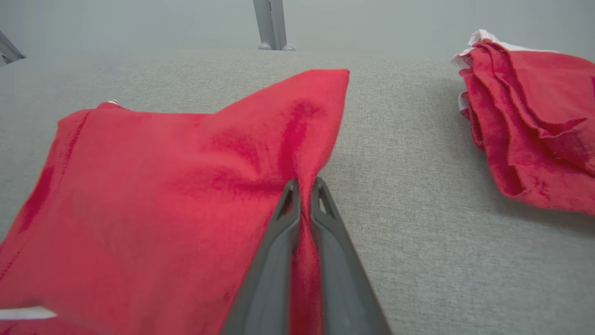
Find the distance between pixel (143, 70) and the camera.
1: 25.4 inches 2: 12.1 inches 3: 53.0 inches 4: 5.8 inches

2

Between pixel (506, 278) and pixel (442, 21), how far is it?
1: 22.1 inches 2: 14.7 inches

1

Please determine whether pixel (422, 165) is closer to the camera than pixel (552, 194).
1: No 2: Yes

1

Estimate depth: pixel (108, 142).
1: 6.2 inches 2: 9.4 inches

1

